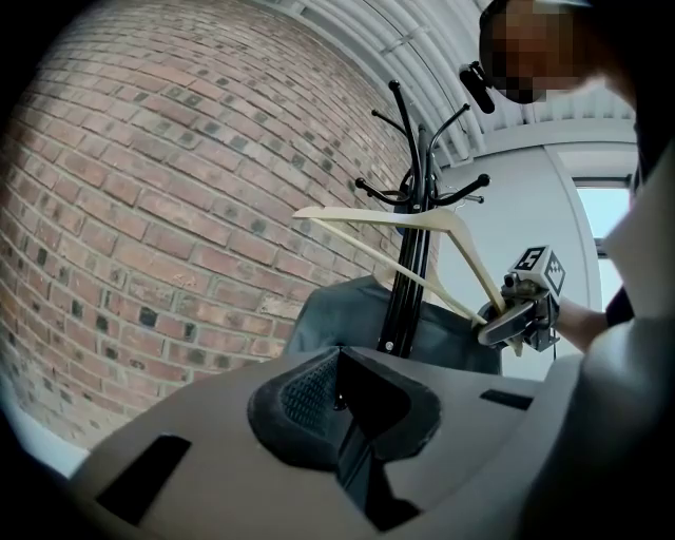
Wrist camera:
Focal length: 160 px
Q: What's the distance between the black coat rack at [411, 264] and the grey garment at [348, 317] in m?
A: Approximately 0.177 m.
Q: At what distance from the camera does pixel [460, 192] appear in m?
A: Approximately 0.216 m.
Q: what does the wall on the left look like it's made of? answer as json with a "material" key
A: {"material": "brick"}
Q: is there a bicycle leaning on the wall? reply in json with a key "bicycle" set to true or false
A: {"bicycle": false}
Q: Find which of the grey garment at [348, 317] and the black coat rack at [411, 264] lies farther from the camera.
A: The grey garment.
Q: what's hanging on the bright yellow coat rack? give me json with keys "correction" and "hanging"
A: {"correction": "the coat rack is black, not bright yellow", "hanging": "a dark grey garment"}
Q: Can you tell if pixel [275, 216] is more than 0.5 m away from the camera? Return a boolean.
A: False
